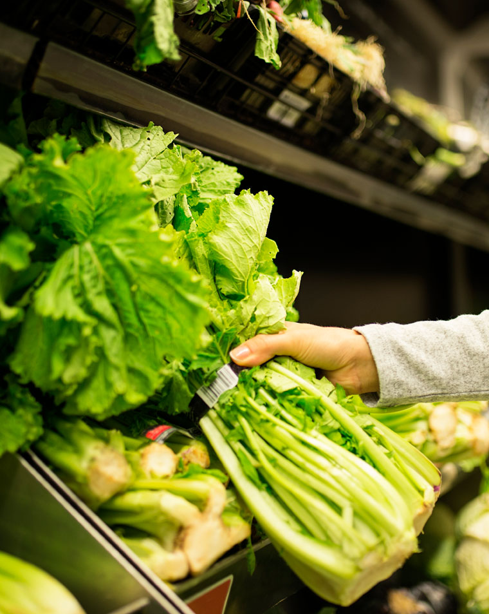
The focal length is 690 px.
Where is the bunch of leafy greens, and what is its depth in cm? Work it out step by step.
Position in the image: (283, 402)
Endpoints: (148, 128), (376, 580)
Span in pixels = sqrt((376 - 148)**2 + (580 - 128)**2) = 506 px
Actual span ~ 43.0 cm
Depth = focal length * actual span / span in pixels = 690 * 43.0 / 506 = 58.6 cm
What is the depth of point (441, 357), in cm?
69.7
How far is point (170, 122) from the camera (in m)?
0.67
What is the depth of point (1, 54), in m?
0.52
